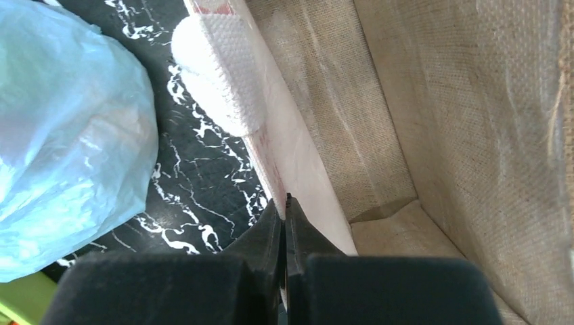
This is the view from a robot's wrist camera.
Please report the distance between the lens and the brown bag at (379, 101).
Answer:
Approximately 0.336 m
I'd like to know the distance between the brown bag at (379, 101) and the grocery bag at (61, 135).
Answer:
Approximately 0.308 m
Is the distance from the camera to the grocery bag at (61, 135) greater than the distance to the point at (405, 172)?
Answer:
No
